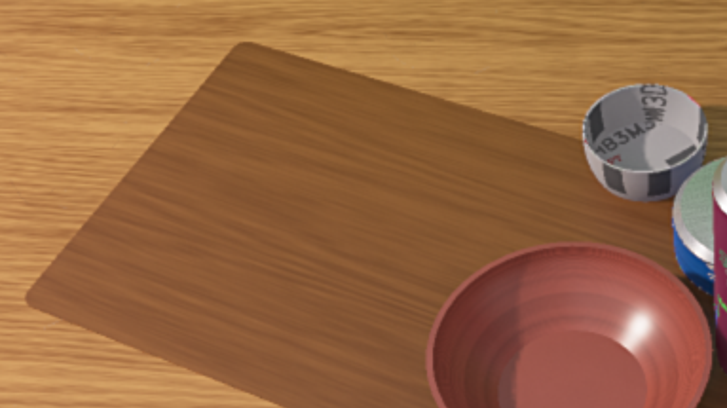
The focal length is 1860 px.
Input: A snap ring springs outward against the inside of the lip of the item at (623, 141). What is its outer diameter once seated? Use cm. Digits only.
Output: 7
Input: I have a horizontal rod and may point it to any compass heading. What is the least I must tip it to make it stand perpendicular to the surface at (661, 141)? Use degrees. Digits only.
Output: 90
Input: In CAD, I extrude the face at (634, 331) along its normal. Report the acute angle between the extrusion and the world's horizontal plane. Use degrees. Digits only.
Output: 55
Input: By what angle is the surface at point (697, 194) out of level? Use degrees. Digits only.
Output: 0
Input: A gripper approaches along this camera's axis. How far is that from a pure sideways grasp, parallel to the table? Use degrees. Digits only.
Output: 47
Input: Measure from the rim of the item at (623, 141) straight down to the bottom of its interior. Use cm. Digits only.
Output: 3
